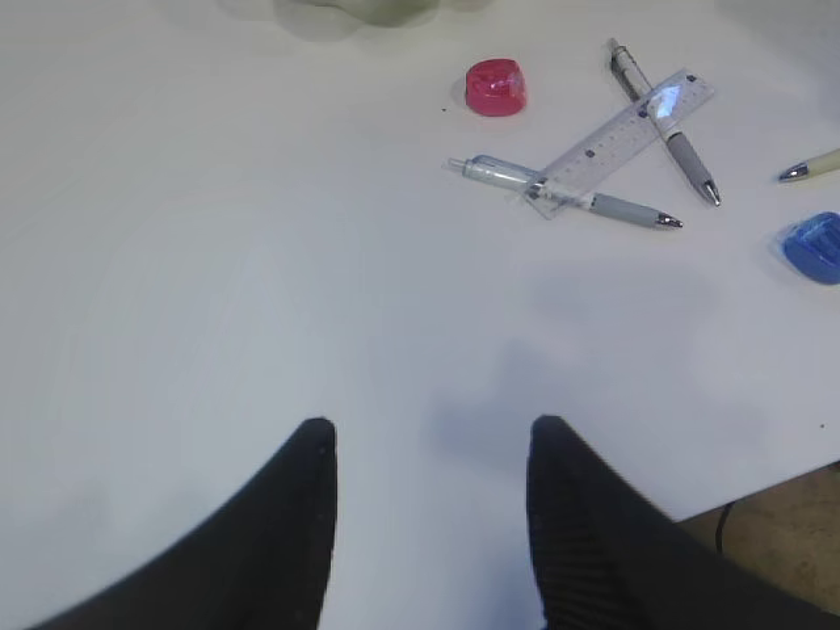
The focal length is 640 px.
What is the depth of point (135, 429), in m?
0.344
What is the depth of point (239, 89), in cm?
45.2
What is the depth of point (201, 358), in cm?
36.3
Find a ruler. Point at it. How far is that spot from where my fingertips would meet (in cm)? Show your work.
Where the fingertips would meet: at (432, 463), depth: about 12.0 cm
Ruler: at (572, 176), depth: about 41.1 cm
Ahead = object depth - fingertip depth = 41.1 - 12.0 = 29.1 cm
Right of the fingertips: about 9.4 cm
Down from the fingertips: about -10.6 cm
Total distance = sqrt(ahead^2 + right^2 + down^2) = sqrt(29.1^2 + 9.4^2 + (-10.6)^2) = 32.4 cm
